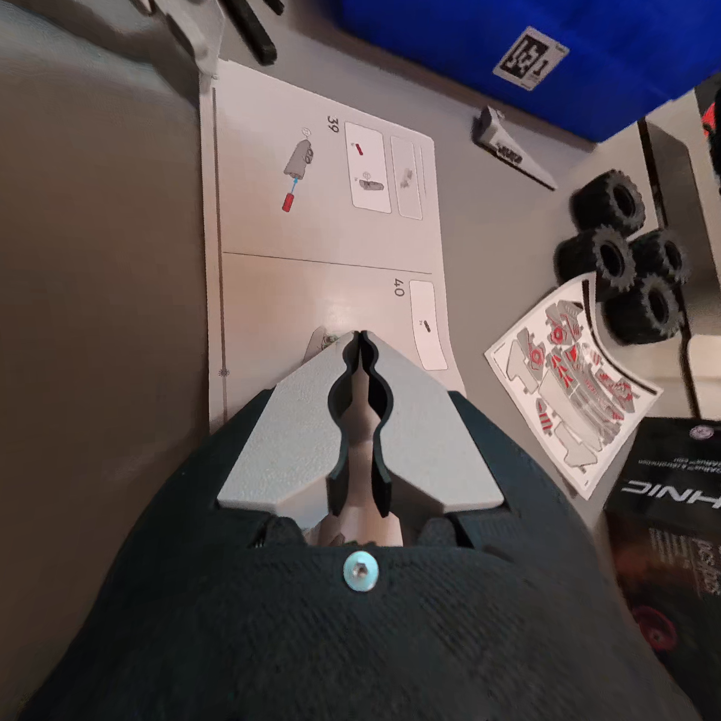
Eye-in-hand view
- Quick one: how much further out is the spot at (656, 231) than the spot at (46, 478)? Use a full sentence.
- The spot at (656, 231) sits deeper in the scene than the spot at (46, 478), by 15.8 cm.
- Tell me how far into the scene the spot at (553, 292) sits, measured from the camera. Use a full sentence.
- The z-distance from the camera to the spot at (553, 292) is 21.5 cm.
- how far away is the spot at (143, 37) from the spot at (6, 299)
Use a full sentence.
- Measured in 3D, the distance from the spot at (6, 299) to the spot at (143, 37) is 13.4 cm.
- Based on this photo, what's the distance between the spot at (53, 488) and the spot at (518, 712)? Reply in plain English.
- Straight-line distance, the spot at (53, 488) to the spot at (518, 712): 14.0 cm.
